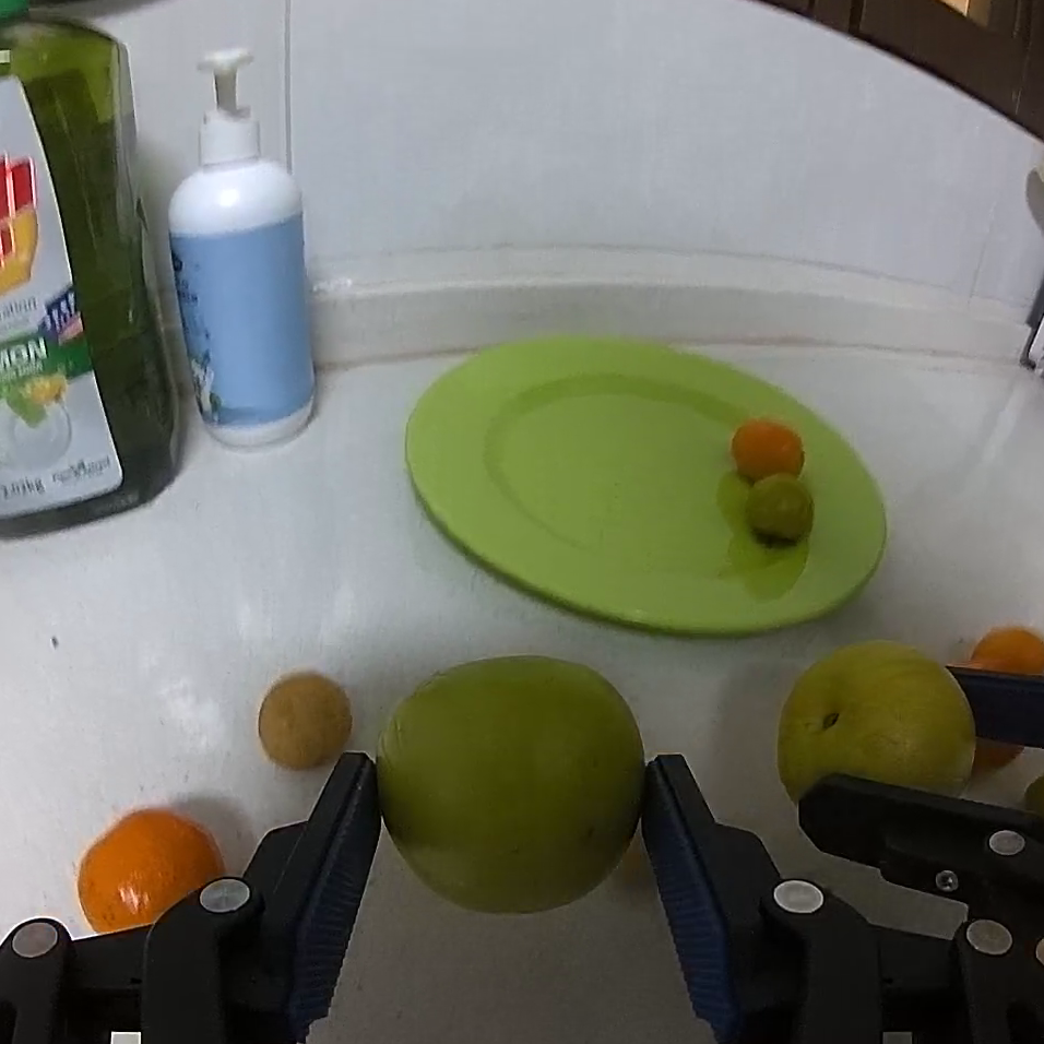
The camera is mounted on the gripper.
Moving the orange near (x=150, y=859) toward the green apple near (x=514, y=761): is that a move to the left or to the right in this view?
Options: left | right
right
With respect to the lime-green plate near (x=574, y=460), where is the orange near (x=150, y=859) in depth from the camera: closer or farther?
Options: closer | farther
closer
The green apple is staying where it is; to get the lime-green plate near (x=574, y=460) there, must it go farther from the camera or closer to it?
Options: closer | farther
closer
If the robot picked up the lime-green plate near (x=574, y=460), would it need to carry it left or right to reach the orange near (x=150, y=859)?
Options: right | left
left
